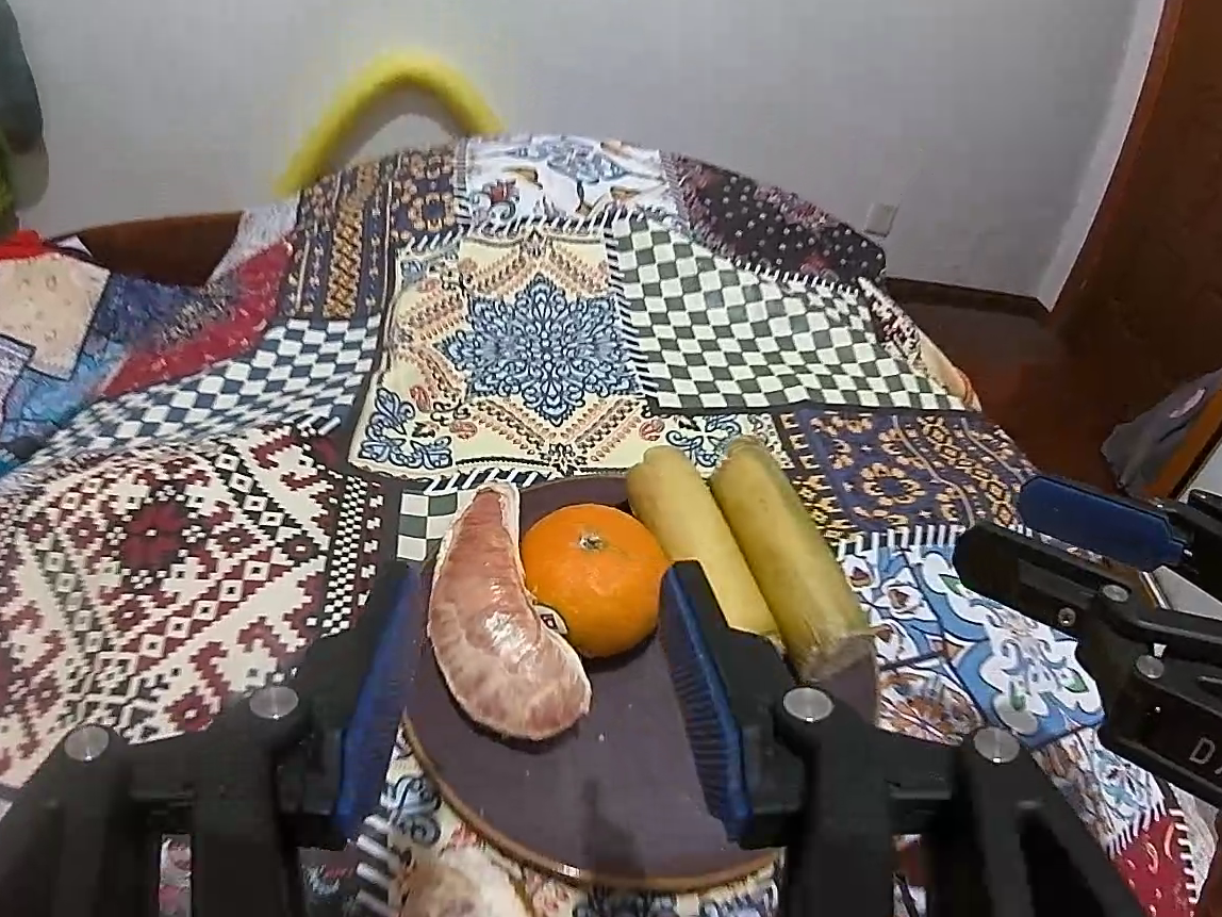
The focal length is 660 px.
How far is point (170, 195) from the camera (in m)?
1.263
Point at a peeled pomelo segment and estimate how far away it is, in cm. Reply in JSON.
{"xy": [505, 641], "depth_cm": 21.7}
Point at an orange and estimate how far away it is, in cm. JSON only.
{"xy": [594, 578], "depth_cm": 23.0}
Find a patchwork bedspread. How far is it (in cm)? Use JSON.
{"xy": [138, 535], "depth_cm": 25.0}
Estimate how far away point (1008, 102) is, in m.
1.328
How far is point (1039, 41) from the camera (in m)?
1.191
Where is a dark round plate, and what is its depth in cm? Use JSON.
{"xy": [606, 803], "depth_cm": 19.8}
